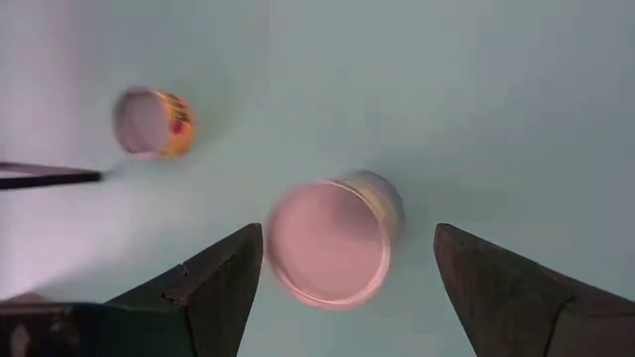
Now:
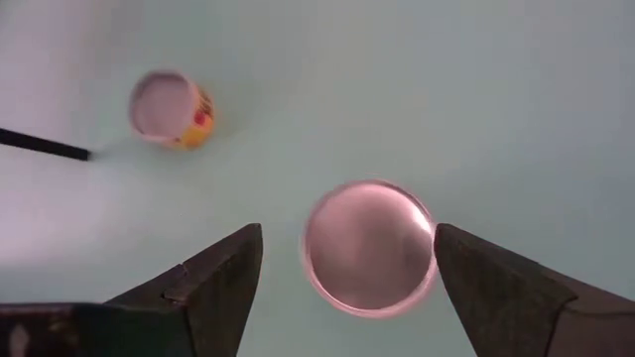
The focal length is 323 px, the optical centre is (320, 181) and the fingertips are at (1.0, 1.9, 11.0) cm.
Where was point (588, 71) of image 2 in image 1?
out of view
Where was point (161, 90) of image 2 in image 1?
[138, 107]
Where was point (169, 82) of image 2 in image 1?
[143, 99]
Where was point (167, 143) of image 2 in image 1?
[156, 156]
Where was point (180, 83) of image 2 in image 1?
[153, 98]
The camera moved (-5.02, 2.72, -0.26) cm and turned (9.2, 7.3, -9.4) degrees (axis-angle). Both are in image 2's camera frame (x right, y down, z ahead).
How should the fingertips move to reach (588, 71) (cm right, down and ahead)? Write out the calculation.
Match in image 1: out of view, so can't triangulate
Depth ≈ 23.4 cm
Right of the camera ≈ 19.8 cm
Down from the camera ≈ -8.1 cm
Offset = (right, down, depth) - fingertips = (19.8, -8.1, 23.4) - (1.0, 1.9, 11.0) = (18.8, -10.0, 12.4) cm
Between the fingers? no
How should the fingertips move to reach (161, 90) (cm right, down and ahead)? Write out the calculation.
Match in image 1: (138, 107)
Lens distortion: small
Corrected for the turn = (138, 107) rotated by (-9.2, -7.3, 9.4) degrees = (98, 123)
Disparity in x = 98 - 161 = -63 px
Pixels from centre = 98 - 320 = -222 px
Depth = (focal length · move right - pixels from centre · move ahead) / disparity = (323 · (-5.02) - (-222) · (-0.26)) / (-63) = (-1621.46 - 57.72) / (-63) = -1679.18 / (-63) = 26.7 cm
Right of the camera ≈ -13.3 cm
Down from the camera ≈ -7.6 cm
Offset = (right, down, depth) - fingertips = (-13.3, -7.6, 26.7) - (1.0, 1.9, 11.0) = (-14.3, -9.5, 15.7) cm
Between the fingers? no
